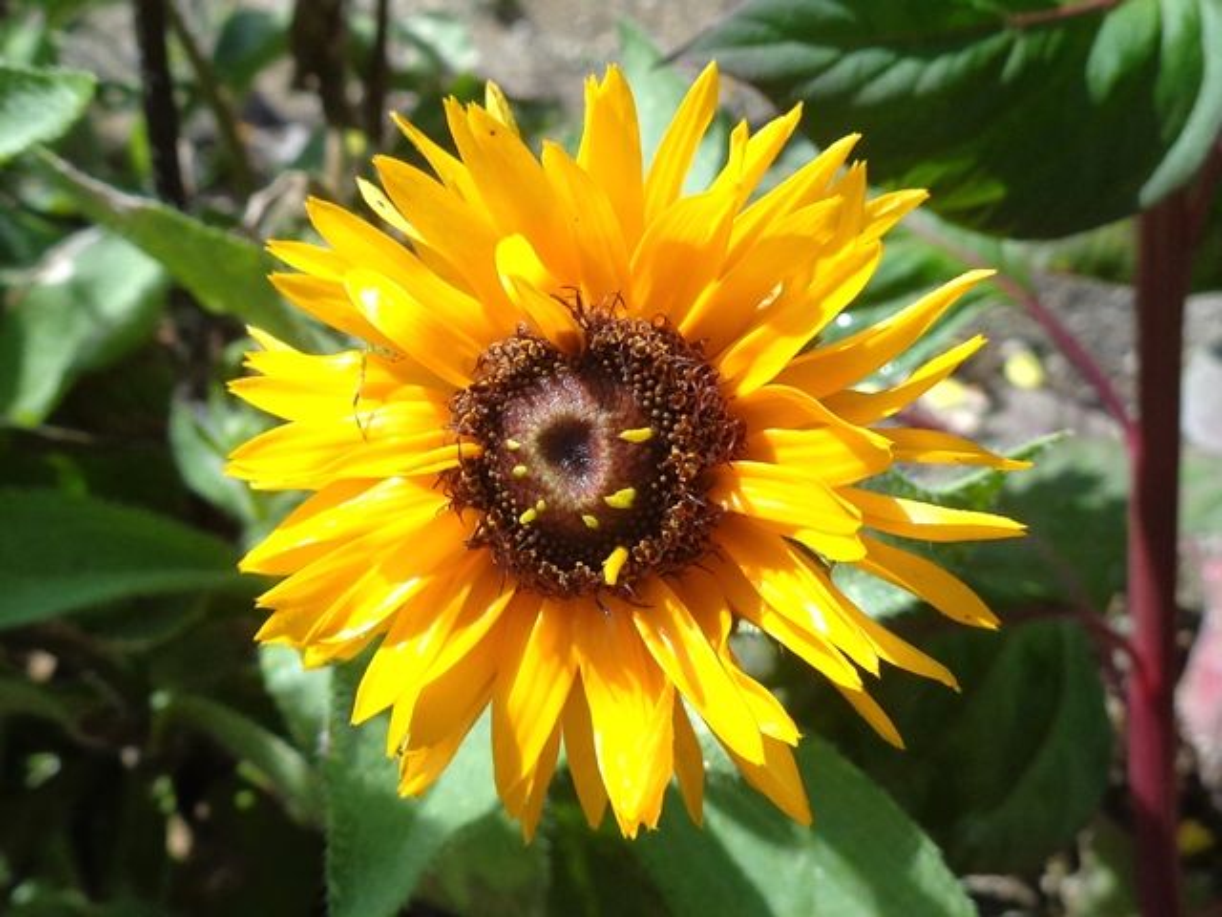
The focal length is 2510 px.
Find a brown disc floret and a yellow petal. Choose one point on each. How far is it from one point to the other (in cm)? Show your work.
Brown disc floret: pixel (592, 453), depth ≈ 34.5 cm
Yellow petal: pixel (625, 713), depth ≈ 32.5 cm
Offset in the image plane ≈ 3.4 cm
Depth offset = 34.5 - 32.5 = 2.0 cm
Total distance = √(offset in the image plane² + depth offset²) = √(3.4² + 2.0²) = 3.9 cm
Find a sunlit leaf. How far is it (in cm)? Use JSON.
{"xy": [189, 253], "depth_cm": 39.4}
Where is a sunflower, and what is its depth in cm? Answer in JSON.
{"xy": [596, 449], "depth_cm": 34.5}
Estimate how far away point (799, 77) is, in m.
0.344
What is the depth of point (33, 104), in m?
0.382
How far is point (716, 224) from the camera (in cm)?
31.8
